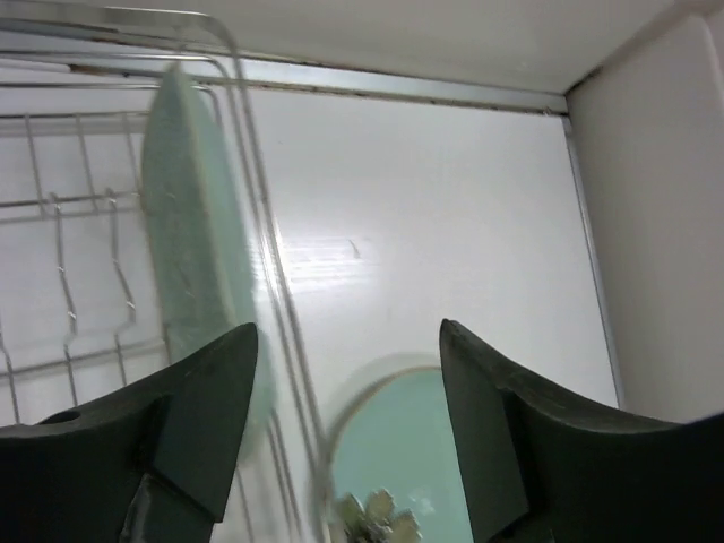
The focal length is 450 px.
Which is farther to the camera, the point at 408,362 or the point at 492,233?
the point at 492,233

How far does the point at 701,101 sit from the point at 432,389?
0.402 metres

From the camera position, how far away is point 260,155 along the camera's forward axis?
1.263 ft

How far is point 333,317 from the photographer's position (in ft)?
1.270

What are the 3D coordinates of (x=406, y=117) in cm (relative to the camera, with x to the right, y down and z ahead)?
(4.3, -16.1, 45.6)

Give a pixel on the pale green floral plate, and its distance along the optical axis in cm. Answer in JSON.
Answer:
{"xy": [412, 453], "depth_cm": 39.2}

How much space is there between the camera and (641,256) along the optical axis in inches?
20.28

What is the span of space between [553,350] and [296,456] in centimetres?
29.5

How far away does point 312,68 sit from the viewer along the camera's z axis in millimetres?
426

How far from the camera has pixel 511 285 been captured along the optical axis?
0.473 meters

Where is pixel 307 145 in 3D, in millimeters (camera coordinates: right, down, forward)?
(-52, -117, 405)

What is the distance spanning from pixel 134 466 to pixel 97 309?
11.42 inches

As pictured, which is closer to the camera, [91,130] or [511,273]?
[91,130]

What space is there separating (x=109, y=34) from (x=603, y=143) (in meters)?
0.538

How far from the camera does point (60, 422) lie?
71mm

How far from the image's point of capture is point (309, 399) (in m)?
0.364

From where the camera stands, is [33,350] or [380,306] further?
[380,306]

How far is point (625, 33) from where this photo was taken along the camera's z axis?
47.9 centimetres
